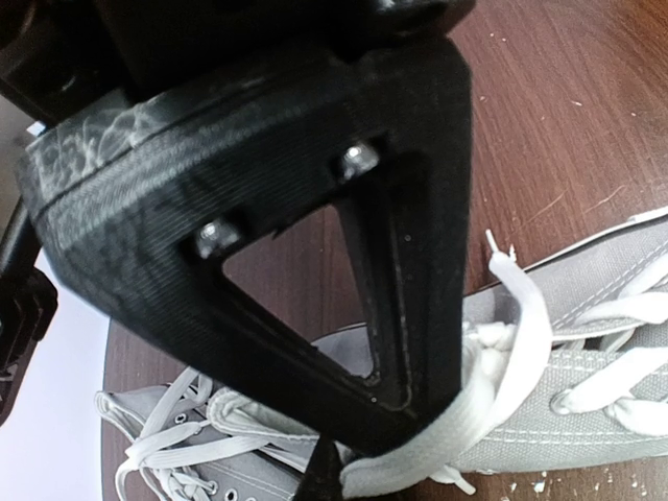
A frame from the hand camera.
(1) Is the separation between the spot at pixel column 185, row 391 and the camera under 40 cm?
Solution: Yes
(2) Depth estimate for the spot at pixel column 645, row 302, please.
Solution: Around 7.1 cm
(3) the camera and the spot at pixel column 228, row 486 less than 32 cm apart?
Solution: Yes
(4) Using depth, how far is the spot at pixel column 228, row 486 from the spot at pixel column 185, row 391?
Solution: Around 6.5 cm
